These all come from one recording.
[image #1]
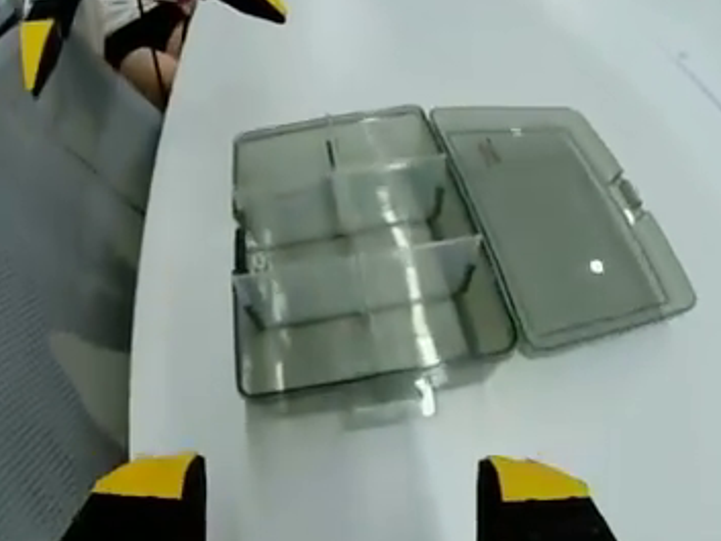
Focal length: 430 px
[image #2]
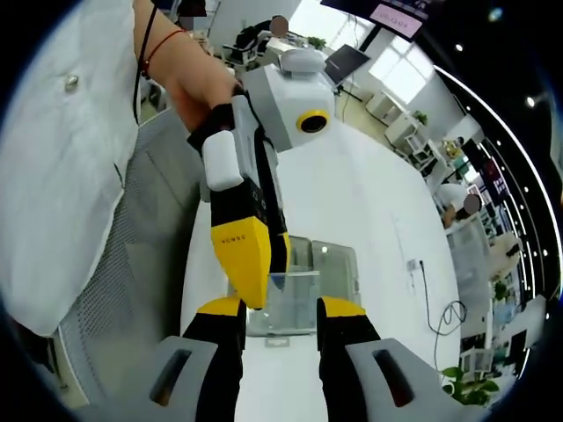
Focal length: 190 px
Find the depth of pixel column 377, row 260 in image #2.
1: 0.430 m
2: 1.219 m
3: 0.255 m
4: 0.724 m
1
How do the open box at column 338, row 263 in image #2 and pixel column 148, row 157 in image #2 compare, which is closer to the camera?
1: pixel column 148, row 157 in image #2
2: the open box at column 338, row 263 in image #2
1
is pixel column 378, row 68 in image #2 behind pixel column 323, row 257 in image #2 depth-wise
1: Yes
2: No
1
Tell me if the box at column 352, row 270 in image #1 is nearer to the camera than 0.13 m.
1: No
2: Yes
1
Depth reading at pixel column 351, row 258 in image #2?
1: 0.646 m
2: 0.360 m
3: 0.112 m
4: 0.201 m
2
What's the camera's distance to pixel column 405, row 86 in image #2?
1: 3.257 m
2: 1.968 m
1
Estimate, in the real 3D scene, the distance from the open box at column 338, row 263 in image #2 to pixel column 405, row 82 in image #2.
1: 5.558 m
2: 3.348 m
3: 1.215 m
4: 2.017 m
1
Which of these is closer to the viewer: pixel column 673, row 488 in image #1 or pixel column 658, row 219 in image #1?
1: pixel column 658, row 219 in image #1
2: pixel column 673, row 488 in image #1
2
